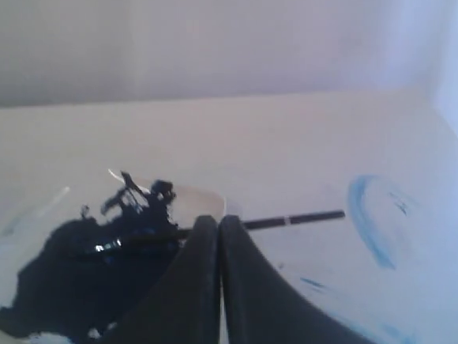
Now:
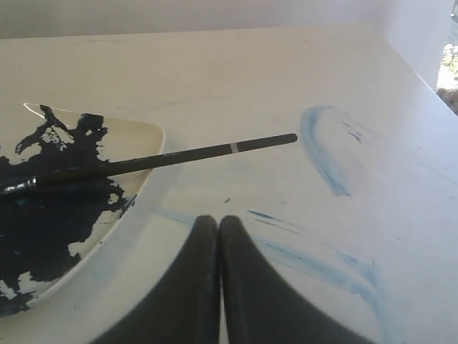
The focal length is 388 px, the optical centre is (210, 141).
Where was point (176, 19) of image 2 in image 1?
[233, 84]
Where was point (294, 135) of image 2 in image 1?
[343, 204]
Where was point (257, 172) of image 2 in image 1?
[307, 240]
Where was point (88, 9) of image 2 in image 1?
[157, 77]
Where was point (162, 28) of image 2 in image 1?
[220, 92]
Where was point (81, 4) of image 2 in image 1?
[151, 73]
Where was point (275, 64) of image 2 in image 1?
[324, 130]
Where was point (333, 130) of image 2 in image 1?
[380, 200]
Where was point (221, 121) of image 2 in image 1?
[274, 188]
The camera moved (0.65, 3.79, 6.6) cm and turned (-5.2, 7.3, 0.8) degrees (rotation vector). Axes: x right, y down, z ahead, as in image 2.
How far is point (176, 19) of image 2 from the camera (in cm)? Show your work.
Same point in image 1: (233, 84)
Lens distortion: small
Without the rotation = (233, 84) rotated by (5.2, -7.3, -0.8) degrees = (182, 47)
Shift in y = 47 - 19 = 28 px
Pixels from centre = 47 - 141 = -94 px
Depth = (focal length × move down - pixels from centre × move ahead) / shift = (388 × 3.79 - (-94) × 6.6) / 28 = (1470.52 - (-620.4)) / 28 = 2090.92 / 28 = 74.7 cm
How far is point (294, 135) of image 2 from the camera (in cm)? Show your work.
Same point in image 1: (343, 204)
Lens distortion: small
Without the rotation = (343, 204) rotated by (5.2, -7.3, -0.8) degrees = (289, 165)
Shift in y = 165 - 135 = 30 px
Pixels from centre = 165 - 141 = 24 px
Depth = (focal length × move down - pixels from centre × move ahead) / shift = (388 × 3.79 - 24 × 6.6) / 30 = (1470.52 - 158.4) / 30 = 1312.12 / 30 = 43.7 cm
